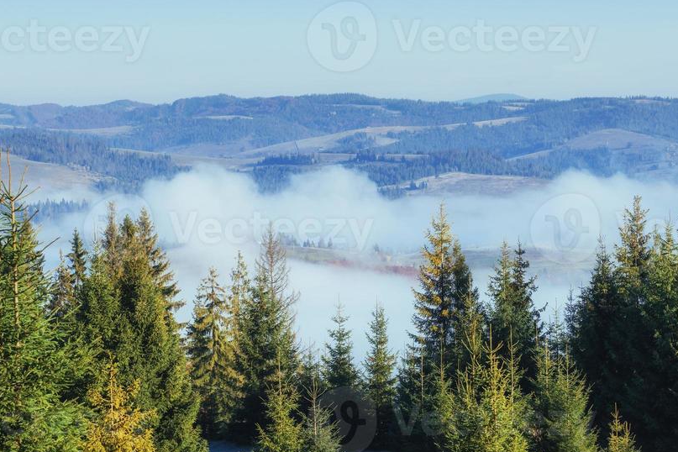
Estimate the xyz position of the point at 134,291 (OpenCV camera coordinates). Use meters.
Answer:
(-8.16, 2.63, 35.83)

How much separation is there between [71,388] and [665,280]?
40829 mm

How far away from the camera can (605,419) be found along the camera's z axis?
186 feet

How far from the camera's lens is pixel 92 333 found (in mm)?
31621

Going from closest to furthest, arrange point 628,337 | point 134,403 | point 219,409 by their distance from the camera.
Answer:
point 134,403 < point 628,337 < point 219,409

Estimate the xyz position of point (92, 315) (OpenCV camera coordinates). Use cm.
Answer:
(-889, 327, 3258)

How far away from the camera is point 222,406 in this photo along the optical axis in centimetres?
6841

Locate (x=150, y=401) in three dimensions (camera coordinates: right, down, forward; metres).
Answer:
(-7.18, 6.73, 34.15)

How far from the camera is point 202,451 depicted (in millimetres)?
36775

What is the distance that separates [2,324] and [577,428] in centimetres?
3058

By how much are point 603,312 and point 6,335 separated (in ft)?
164

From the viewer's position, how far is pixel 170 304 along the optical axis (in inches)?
2715

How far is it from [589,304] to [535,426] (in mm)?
21295

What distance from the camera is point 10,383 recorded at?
16.9 m

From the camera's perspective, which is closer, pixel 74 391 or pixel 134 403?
pixel 74 391

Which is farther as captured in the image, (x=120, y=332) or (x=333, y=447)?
(x=333, y=447)

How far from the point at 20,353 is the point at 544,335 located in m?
47.9

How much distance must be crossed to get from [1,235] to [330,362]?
159 ft

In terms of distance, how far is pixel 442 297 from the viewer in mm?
63989

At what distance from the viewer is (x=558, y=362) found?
47465 millimetres

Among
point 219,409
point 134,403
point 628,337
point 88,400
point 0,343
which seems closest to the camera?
point 0,343

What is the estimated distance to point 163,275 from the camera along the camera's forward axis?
72171mm

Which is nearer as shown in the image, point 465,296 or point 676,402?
point 676,402
